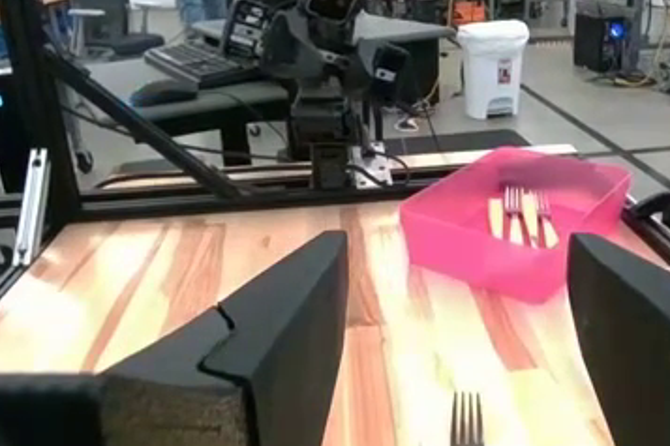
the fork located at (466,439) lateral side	Right.
